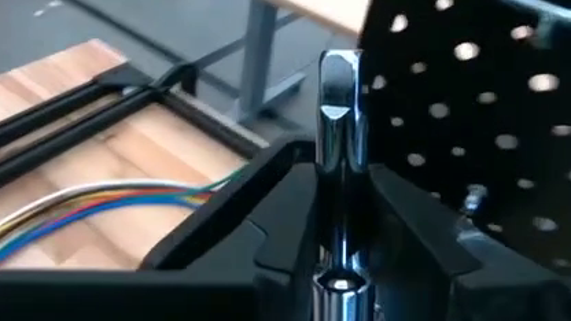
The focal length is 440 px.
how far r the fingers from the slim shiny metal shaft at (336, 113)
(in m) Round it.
0.02 metres
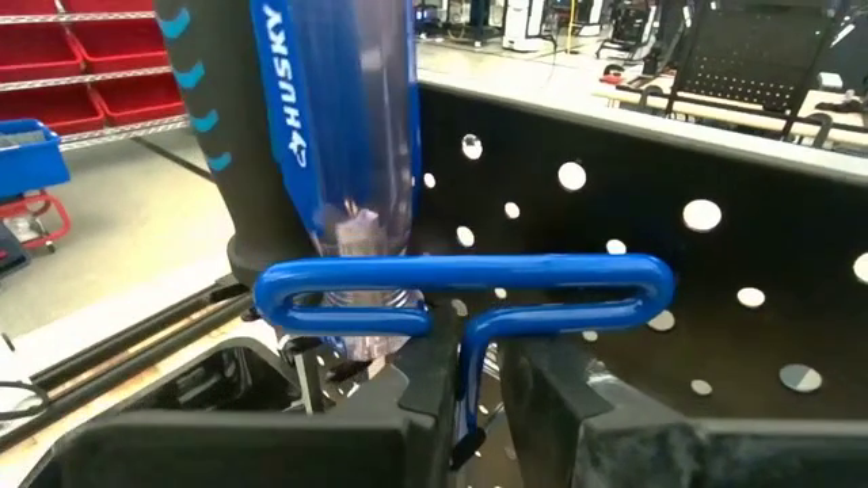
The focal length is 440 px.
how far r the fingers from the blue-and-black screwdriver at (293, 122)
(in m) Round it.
0.07 metres
